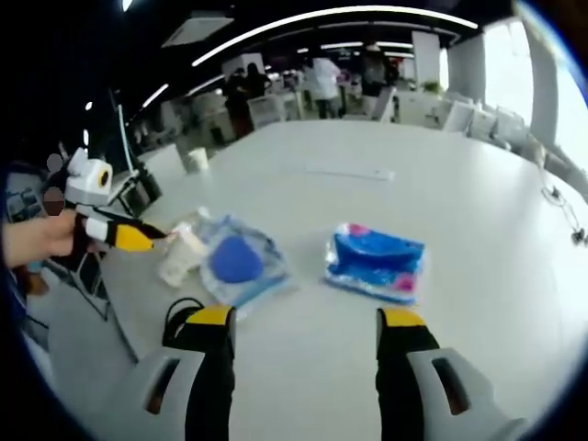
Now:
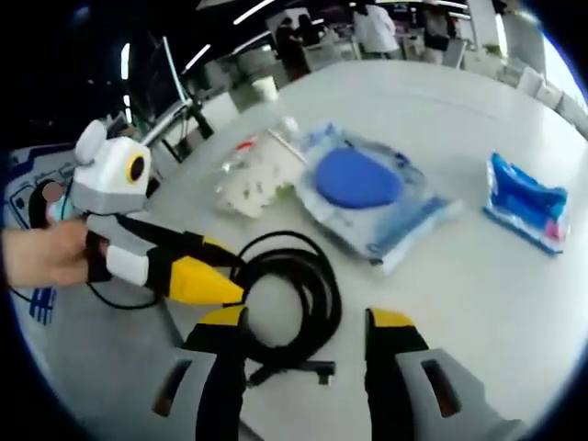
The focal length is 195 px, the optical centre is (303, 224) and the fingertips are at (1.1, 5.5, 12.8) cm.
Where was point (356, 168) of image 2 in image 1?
[236, 253]
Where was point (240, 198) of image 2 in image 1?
[168, 275]
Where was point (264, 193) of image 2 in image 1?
[182, 272]
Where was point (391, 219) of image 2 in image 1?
[248, 290]
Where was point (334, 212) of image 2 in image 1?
[218, 287]
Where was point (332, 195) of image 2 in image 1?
[219, 274]
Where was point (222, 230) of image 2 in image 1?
[160, 294]
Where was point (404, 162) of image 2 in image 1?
[270, 246]
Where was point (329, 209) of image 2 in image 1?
[215, 285]
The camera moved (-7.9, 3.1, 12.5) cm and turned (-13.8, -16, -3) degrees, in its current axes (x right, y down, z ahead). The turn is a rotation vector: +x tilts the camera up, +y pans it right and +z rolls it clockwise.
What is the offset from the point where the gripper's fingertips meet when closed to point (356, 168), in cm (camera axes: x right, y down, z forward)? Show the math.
Match in image 1: (236, 253)
Lens distortion: too large to triangulate
Estimated depth ≈ 20.4 cm
Right of the camera ≈ 5.9 cm
Down from the camera ≈ -6.1 cm
Offset = (right, down, depth) − fingertips = (5.9, -6.1, 20.4) − (1.1, 5.5, 12.8) = (4.8, -11.6, 7.6) cm
Between the fingers? no
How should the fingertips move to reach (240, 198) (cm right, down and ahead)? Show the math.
Match in image 1: (168, 275)
Lens distortion: too large to triangulate
Estimated depth ≈ 18.5 cm
Right of the camera ≈ -6.2 cm
Down from the camera ≈ -2.5 cm
Offset = (right, down, depth) − fingertips = (-6.2, -2.5, 18.5) − (1.1, 5.5, 12.8) = (-7.3, -8.0, 5.7) cm
Between the fingers? no
